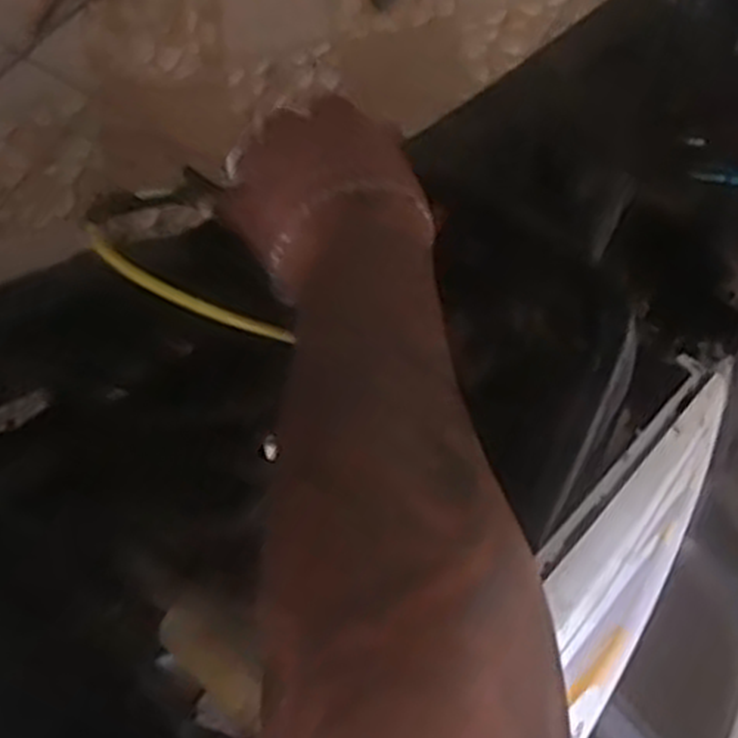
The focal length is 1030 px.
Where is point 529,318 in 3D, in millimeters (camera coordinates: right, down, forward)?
(84, -27, 532)

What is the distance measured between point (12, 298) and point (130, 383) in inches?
3.11

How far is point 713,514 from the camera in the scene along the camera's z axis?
58.9 centimetres

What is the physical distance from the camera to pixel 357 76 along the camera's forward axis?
1136 mm

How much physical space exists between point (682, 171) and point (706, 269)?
0.086 metres

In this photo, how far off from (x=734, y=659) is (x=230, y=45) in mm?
900

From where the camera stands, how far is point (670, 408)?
0.460m

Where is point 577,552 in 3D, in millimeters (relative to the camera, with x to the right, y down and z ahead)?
(77, 67, 376)

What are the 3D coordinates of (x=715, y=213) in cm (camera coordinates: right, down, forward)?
(27.0, -12.1, 76.7)

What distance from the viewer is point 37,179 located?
1155 millimetres

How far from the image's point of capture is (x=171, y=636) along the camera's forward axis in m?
0.584

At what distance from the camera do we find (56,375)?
20.50 inches

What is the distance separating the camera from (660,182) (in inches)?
30.61

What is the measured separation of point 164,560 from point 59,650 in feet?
0.977

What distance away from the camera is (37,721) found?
29.7 centimetres

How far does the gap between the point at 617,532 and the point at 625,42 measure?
1.883 feet

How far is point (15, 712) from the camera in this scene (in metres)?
0.296
